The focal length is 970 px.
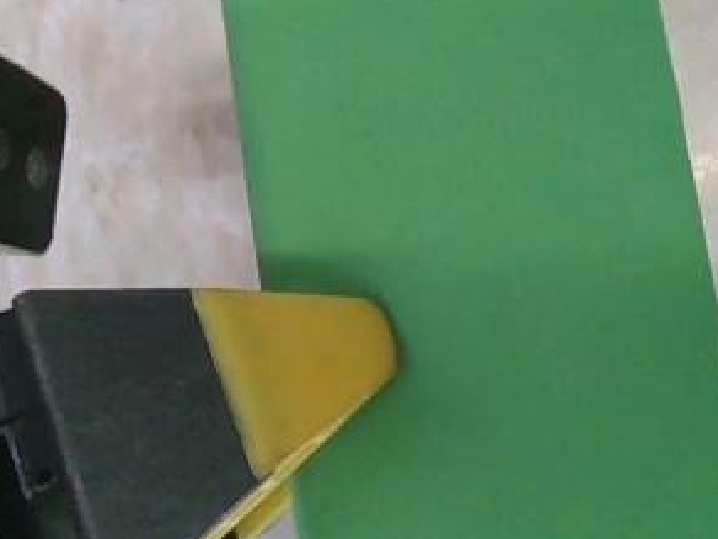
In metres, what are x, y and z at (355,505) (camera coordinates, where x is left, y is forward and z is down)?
(0.001, 0.228, 0.054)

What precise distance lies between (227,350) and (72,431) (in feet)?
0.101

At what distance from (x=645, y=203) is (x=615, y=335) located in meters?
0.025

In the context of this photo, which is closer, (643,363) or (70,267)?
(643,363)

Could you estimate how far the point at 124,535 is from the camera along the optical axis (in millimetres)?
169

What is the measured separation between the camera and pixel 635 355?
0.582ft

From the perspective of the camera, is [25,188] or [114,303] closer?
[114,303]

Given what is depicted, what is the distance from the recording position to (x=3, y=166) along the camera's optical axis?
0.722 ft

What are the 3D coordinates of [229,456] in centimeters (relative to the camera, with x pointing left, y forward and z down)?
(2.2, 17.0, 3.2)

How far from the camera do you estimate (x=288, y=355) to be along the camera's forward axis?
0.178 meters

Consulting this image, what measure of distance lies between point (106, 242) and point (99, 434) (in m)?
0.222

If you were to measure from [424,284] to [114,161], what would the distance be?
20.2 cm

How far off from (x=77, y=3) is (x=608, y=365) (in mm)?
283

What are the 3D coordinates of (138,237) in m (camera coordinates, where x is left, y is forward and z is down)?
(0.082, 0.358, -0.012)

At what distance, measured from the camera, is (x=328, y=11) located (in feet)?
0.715

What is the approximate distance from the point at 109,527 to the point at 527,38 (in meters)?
0.117

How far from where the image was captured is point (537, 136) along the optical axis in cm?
18.4

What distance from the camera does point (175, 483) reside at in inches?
6.68

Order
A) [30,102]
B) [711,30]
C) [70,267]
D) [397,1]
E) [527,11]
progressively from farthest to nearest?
[70,267]
[30,102]
[397,1]
[527,11]
[711,30]

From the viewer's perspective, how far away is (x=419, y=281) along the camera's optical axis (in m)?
0.205

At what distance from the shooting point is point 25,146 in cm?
22.9

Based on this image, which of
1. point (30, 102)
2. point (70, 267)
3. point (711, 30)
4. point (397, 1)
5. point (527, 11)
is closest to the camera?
point (711, 30)

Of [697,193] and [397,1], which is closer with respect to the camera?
[697,193]
